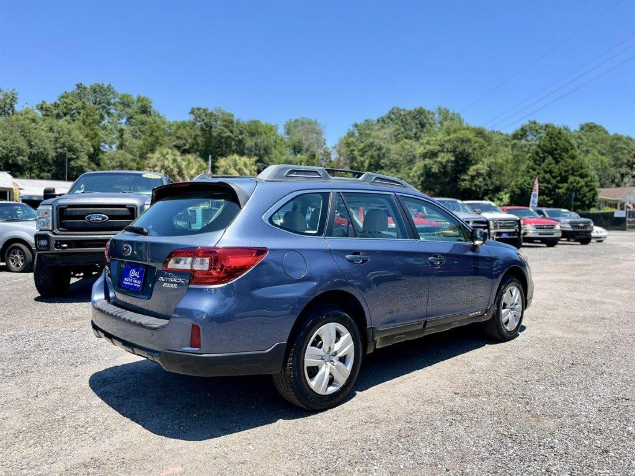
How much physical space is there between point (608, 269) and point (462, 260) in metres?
10.3

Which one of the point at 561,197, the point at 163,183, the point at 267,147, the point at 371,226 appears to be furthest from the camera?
the point at 267,147

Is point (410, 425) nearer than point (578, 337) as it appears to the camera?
Yes

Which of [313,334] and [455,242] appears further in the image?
[455,242]

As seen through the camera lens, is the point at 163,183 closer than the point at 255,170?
Yes

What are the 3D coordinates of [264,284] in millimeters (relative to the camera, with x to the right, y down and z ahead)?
(-360, 317, 3227)

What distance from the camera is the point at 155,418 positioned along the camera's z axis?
3.53 meters

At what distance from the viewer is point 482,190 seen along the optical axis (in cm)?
5025

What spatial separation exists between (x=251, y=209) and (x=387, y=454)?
1885 millimetres

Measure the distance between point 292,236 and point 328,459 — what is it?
1.51 m

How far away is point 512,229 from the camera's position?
1591 centimetres

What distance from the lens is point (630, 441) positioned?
321cm

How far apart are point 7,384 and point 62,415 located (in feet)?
3.37

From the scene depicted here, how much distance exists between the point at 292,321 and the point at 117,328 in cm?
137

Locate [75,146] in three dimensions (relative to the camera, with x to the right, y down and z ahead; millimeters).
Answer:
(-30931, -11701, 60469)

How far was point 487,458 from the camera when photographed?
117 inches

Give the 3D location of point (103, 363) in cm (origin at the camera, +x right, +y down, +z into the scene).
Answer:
(-216, 127, 477)

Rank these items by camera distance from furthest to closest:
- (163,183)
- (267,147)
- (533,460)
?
(267,147), (163,183), (533,460)

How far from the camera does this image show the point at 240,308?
3.14 m

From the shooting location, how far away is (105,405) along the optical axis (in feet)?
12.3

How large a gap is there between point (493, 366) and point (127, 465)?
346cm

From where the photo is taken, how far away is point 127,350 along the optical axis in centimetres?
354

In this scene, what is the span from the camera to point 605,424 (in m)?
3.46
